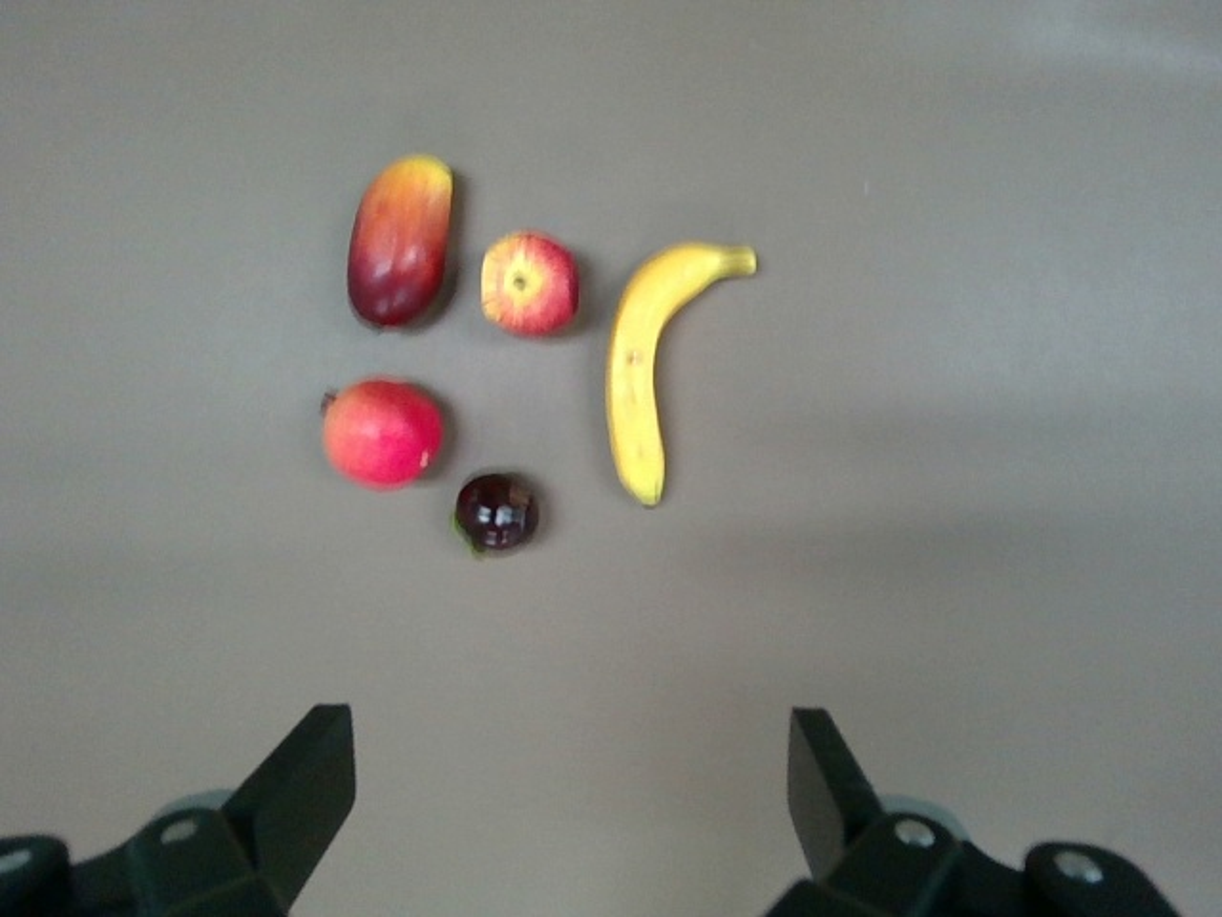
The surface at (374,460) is 6.1 cm above the table.
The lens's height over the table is 55.3 cm.
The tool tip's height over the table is 39.8 cm.
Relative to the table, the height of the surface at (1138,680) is 0.0 cm.
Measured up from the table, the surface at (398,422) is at 5.9 cm.
